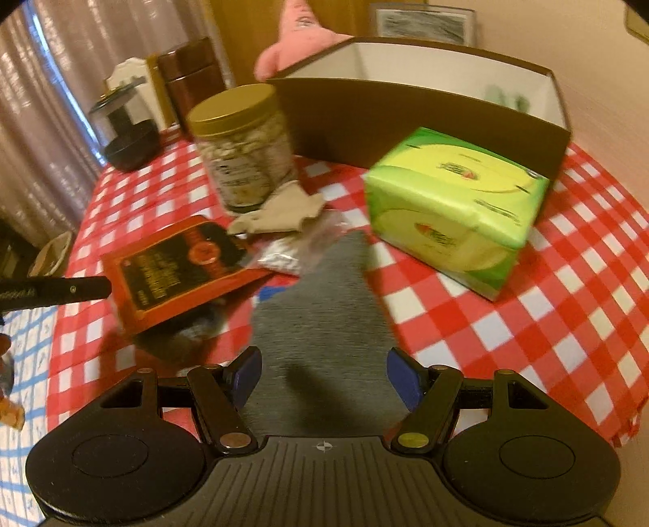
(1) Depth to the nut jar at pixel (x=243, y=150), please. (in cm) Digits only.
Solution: 26.2
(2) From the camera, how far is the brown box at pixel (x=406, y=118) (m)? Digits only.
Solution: 0.264
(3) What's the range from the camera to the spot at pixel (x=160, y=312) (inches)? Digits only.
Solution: 8.9
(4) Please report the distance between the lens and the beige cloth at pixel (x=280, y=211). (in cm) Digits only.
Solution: 27.8
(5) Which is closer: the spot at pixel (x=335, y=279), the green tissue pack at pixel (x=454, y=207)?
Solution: green tissue pack at pixel (x=454, y=207)
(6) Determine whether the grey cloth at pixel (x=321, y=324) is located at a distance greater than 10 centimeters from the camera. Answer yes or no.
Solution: Yes
